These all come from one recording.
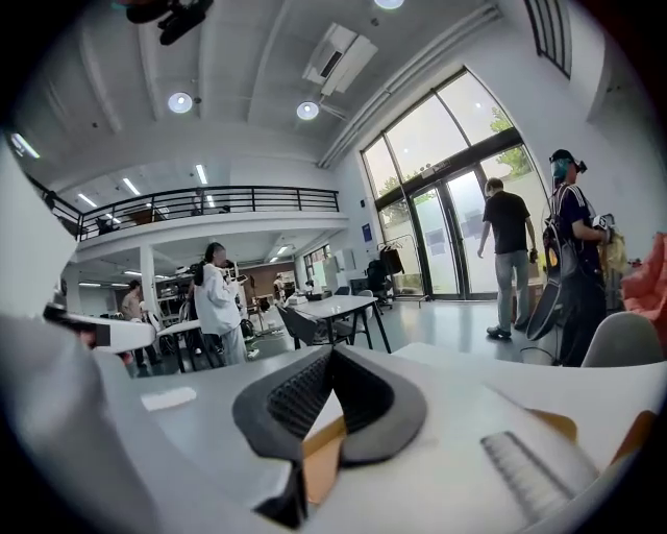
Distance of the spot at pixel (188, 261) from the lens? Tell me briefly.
The spot at pixel (188, 261) sits about 13.8 feet away.
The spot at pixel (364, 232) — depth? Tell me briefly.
Estimated at 14.0 feet.
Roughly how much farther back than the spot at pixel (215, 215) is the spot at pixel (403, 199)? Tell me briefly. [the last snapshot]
The spot at pixel (403, 199) is farther by 1.5 feet.
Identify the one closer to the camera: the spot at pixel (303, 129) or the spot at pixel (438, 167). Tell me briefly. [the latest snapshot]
The spot at pixel (438, 167).
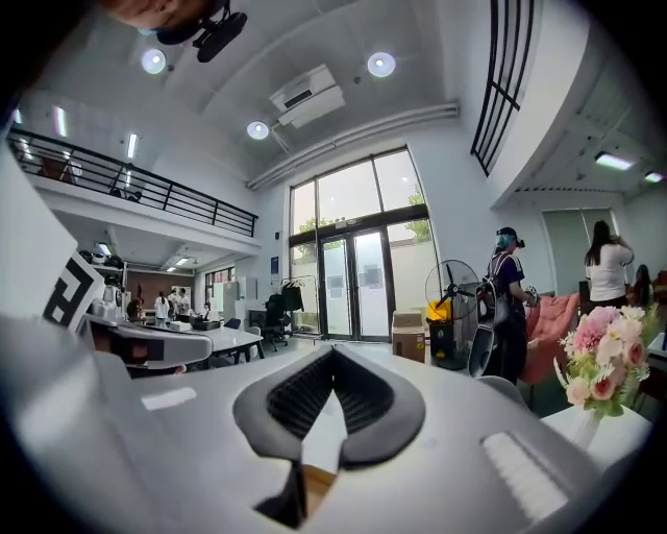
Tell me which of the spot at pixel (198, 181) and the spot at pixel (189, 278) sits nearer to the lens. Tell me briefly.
The spot at pixel (198, 181), by the look of it.
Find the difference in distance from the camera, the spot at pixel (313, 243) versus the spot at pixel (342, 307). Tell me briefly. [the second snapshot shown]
That's about 1.7 feet.
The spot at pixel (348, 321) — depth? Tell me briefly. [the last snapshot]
Around 11.2 feet.
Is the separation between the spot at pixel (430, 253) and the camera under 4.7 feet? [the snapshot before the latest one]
no
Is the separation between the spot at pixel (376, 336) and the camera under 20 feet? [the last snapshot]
yes
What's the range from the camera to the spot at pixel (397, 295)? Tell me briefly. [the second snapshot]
Roughly 9.8 feet.
